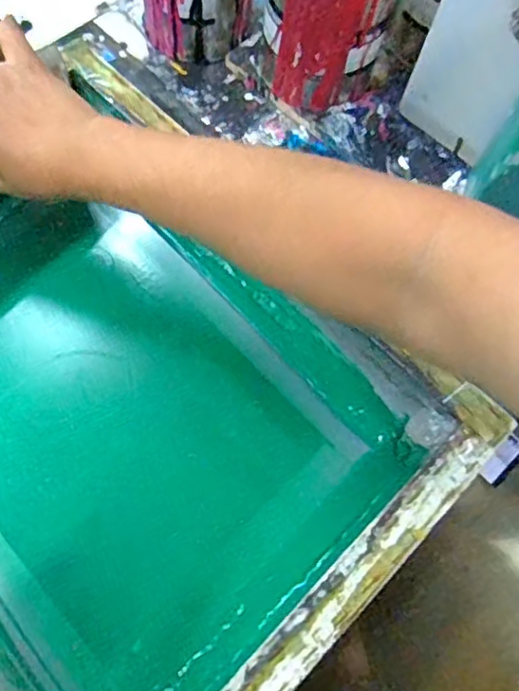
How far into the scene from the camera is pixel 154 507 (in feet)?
1.513

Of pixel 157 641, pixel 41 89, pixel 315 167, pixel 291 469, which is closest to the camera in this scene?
pixel 315 167

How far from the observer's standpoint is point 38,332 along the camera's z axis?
503mm

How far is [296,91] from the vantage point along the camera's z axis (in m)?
0.538

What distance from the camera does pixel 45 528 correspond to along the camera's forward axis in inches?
17.34

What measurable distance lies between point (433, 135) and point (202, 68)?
9.23 inches

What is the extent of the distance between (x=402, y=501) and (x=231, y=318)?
0.190 meters

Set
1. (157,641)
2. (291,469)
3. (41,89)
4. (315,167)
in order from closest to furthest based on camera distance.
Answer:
(315,167)
(41,89)
(157,641)
(291,469)

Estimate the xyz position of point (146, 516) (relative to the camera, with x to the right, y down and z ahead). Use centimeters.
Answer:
(-8.4, 12.6, 45.8)

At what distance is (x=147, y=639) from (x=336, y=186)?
1.053 feet

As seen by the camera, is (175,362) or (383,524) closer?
(383,524)

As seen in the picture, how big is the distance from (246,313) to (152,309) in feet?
0.265

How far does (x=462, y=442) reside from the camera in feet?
1.431

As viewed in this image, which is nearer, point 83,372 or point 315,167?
point 315,167

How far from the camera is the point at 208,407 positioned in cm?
48.8

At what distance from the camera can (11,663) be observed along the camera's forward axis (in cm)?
40.5

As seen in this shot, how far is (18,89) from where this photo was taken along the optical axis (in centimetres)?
37.5

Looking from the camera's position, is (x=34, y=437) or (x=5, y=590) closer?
(x=5, y=590)

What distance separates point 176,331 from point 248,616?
0.219 m

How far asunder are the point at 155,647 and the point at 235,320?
24.2 centimetres

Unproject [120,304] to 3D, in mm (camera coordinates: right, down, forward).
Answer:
(-119, -35, 514)

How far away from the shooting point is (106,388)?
1.621ft

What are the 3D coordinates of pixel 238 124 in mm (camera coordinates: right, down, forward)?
(-20, -214, 571)
